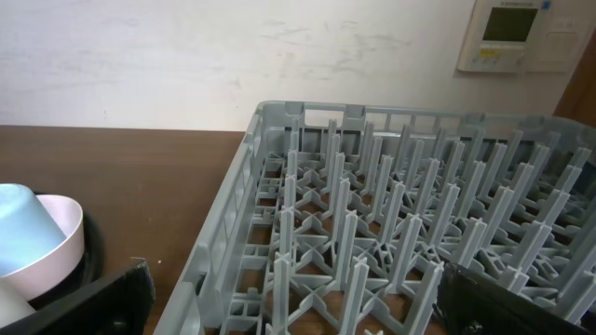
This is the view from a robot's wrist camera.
Prompt: Suppose two copies of the white bowl seen at (33,279) slid sideways at the same speed in opposite directions. Which way, right or left, is the one that exits the photo first going?
Response: Left

Prompt: Was the camera aimed too far left to have the light blue cup seen at (32,235) centred?
Response: No

